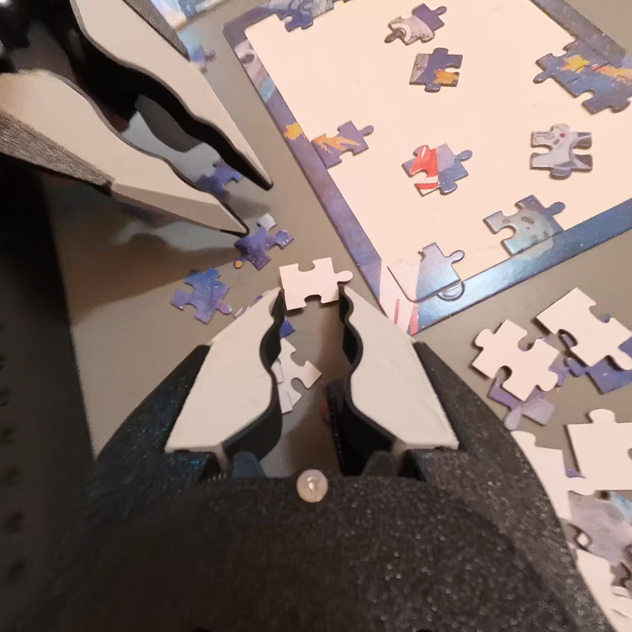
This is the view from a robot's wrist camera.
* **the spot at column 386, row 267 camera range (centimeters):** 15.7
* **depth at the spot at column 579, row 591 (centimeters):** 4.2
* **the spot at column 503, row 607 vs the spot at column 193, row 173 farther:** spot at column 193, row 173
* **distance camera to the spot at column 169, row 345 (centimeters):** 16.5
